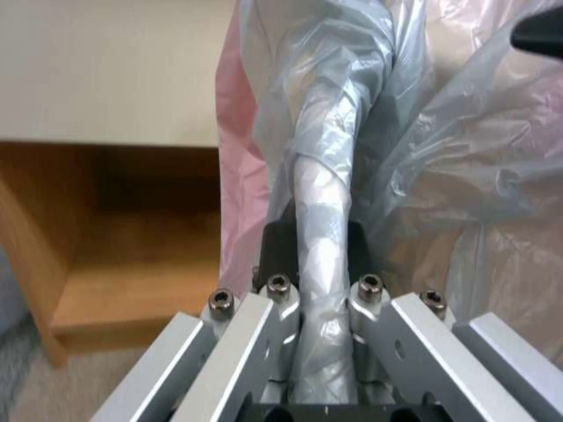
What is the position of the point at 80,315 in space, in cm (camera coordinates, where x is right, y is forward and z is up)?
(-27.6, 38.6, -10.8)

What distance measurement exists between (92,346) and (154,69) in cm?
33.2

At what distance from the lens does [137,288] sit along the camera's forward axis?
429 mm

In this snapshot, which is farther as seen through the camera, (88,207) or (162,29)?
(88,207)

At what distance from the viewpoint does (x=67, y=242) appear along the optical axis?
422mm

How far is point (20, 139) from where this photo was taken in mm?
254

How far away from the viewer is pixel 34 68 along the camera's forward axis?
0.761 feet

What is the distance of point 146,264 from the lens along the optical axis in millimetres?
462

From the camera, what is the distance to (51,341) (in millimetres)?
376

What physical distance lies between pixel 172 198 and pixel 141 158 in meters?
0.09

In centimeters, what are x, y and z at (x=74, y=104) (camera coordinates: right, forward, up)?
(-18.4, 25.0, 7.0)

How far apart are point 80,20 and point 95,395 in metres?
0.36

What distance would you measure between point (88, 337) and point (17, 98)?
26.4 centimetres

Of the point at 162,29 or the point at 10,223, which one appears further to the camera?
the point at 10,223

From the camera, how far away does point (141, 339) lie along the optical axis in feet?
1.38

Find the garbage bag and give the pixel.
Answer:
(323, 235)

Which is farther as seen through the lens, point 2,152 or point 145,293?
point 145,293

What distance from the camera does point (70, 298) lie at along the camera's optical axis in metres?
0.40
